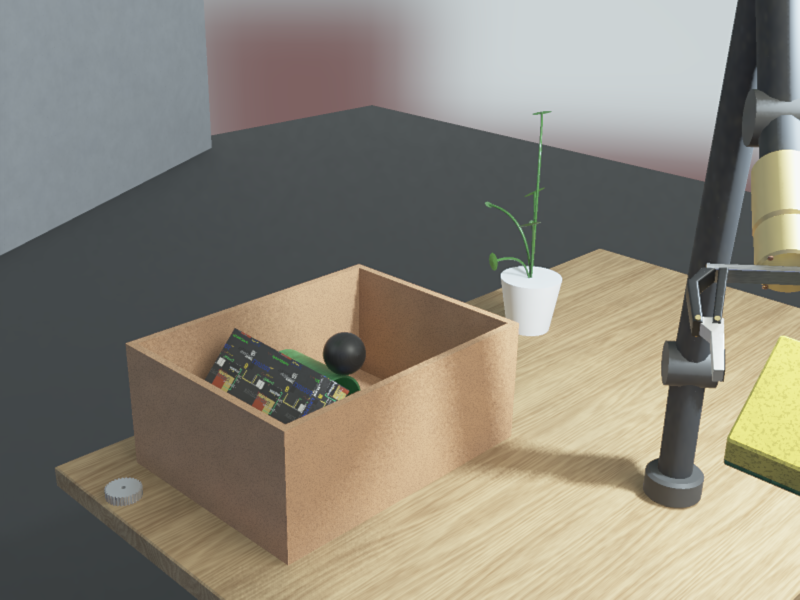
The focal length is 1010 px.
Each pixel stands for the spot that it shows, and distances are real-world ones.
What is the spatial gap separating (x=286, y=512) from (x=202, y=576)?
11.6 cm

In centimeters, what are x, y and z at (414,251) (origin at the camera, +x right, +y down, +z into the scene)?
(6.6, -22.2, 464.4)

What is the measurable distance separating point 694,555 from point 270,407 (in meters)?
0.523

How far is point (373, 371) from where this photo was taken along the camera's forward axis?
1543 millimetres

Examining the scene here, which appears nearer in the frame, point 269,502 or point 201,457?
point 269,502

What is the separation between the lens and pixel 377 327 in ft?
4.950

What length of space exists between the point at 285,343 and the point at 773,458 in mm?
831

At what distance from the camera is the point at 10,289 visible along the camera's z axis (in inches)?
162.83

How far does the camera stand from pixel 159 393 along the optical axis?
1220 millimetres

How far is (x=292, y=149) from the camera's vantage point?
631.9cm

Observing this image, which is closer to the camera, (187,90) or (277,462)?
(277,462)

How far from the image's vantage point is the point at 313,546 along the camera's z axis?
1.145 meters

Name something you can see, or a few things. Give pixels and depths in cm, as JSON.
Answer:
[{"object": "gear", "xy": [123, 492], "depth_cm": 122.6}]

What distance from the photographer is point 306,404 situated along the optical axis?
1205 millimetres

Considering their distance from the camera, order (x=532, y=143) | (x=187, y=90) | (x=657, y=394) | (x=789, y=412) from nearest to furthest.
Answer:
1. (x=789, y=412)
2. (x=657, y=394)
3. (x=187, y=90)
4. (x=532, y=143)

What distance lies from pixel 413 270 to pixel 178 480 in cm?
321.0

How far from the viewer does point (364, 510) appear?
1195 mm

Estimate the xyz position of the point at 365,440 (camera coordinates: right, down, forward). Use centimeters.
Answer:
(-3.9, 16.1, 116.0)
